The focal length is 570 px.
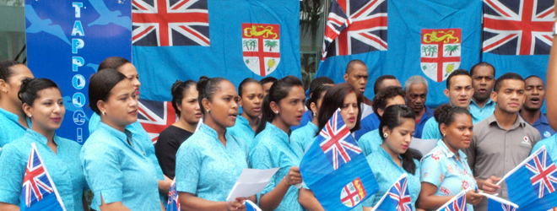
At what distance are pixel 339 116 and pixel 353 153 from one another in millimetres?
195

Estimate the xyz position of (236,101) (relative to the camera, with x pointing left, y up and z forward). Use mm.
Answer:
(220, 20, 3020)

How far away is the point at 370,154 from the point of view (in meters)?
3.64

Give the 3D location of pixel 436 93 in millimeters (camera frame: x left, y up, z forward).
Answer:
(-1719, 133, 6219)

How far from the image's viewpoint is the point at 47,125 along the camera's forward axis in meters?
2.74

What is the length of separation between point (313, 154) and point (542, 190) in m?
1.58

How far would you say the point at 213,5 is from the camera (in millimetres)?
5574

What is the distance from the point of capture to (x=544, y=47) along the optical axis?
6254 mm

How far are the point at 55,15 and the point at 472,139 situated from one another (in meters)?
3.55

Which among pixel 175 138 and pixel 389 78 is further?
pixel 389 78

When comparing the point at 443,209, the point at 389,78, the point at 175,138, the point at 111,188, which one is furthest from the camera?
the point at 389,78

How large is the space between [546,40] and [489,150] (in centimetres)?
270

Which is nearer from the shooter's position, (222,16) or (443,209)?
(443,209)

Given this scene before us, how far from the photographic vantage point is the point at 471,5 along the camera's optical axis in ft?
20.4

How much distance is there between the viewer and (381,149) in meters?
3.62

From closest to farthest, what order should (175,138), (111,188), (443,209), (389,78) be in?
1. (111,188)
2. (443,209)
3. (175,138)
4. (389,78)

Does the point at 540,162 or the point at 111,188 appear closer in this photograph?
the point at 111,188

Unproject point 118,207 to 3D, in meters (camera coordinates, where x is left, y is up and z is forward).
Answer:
(0.70, -0.44, 2.50)

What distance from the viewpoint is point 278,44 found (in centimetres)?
583

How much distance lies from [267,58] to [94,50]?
1686 mm

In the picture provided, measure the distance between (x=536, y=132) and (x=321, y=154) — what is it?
2.32m

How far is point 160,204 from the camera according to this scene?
2.84 m

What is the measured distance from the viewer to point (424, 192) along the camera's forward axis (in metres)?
3.60
